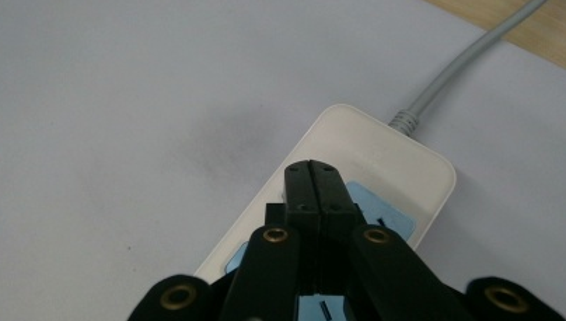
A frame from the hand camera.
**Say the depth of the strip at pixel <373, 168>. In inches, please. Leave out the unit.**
5.5

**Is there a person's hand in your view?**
No, there is no hand in view.

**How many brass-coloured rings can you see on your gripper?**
Four

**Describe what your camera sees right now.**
My black gripper is in front of an off-white, rounded rectangular device with light blue parts, and a grey cable comes out of one end. It rests on a plain pale surface with a faint dark smudge. A bit of wood-coloured surface shows at the top right corner.

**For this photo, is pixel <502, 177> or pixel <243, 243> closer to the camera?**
pixel <243, 243>

